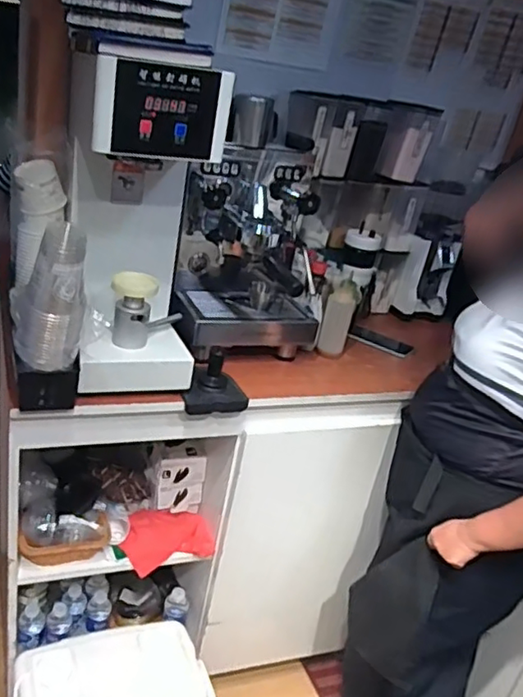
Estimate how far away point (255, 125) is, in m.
1.194
